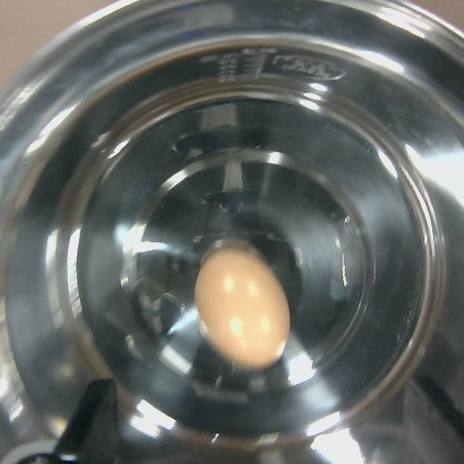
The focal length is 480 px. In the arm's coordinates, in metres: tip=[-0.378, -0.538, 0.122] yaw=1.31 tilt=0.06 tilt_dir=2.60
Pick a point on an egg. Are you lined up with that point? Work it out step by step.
Egg: pixel (241, 302)
Spot straight below the gripper: (244, 329)
Error right in the picture ~ -0.001 m
Error up in the picture ~ 0.013 m
Picture right, in the arm's axes = (cos(yaw), sin(yaw)) = (cos(1.31), sin(1.31)) = (0.258, 0.966)
Picture up, in the arm's axes = (-sin(yaw), cos(yaw)) = (-0.966, 0.258)
Move = error right * picture right + error up * picture up = -0.001 * (0.258, 0.966) + 0.013 * (-0.966, 0.258) = (-0.013, 0.002) m
Target = tip + move = (-0.378, -0.538) + (-0.013, 0.002) = (-0.391, -0.536) m
Length of the move = sqrt((-0.013)**2 + 0.002**2) = 0.013 m
Lined up (within 0.02 m)? 0.013 < 0.02, so yes
